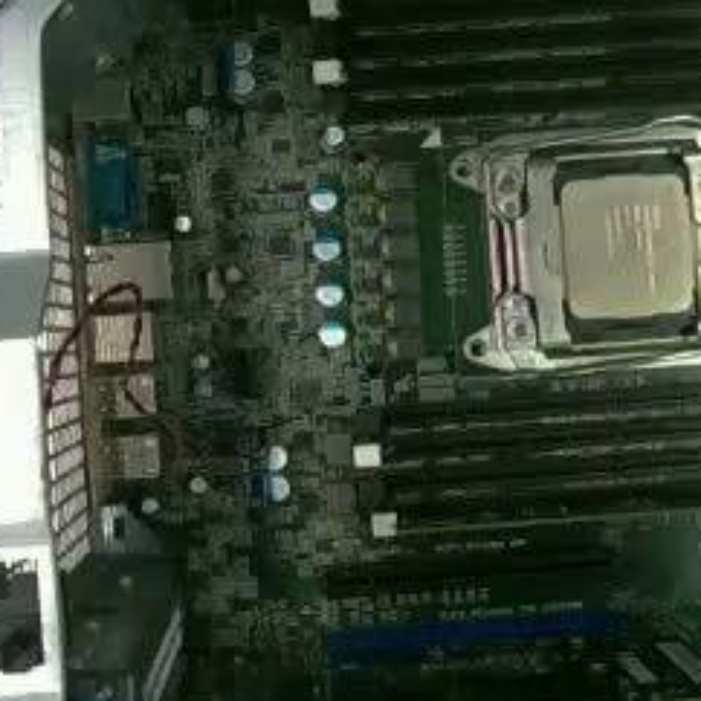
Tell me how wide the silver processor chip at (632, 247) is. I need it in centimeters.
~4 cm
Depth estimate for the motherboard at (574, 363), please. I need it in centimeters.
~36 cm
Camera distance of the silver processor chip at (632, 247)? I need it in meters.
~0.35 m
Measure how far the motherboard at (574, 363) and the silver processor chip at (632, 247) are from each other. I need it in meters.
~0.04 m
